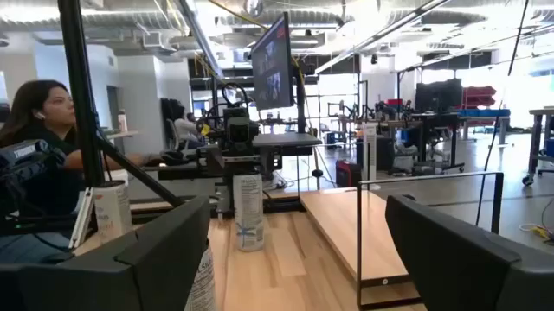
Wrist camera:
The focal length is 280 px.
**Question:** Is the can at (247, 182) within a radius of 80 cm around the gripper fingertips?
Options: No | Yes
**Answer:** Yes

